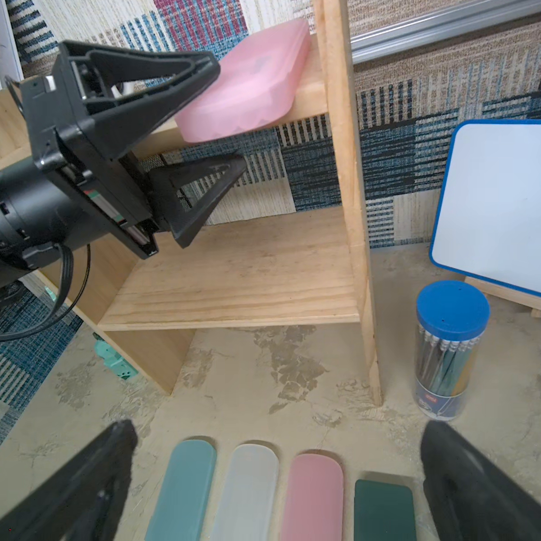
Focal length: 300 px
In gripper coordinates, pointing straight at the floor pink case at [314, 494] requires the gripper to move down.
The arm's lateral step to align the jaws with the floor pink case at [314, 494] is 1.9 inches to the right.
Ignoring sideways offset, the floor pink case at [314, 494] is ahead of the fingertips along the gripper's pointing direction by 7.1 inches.
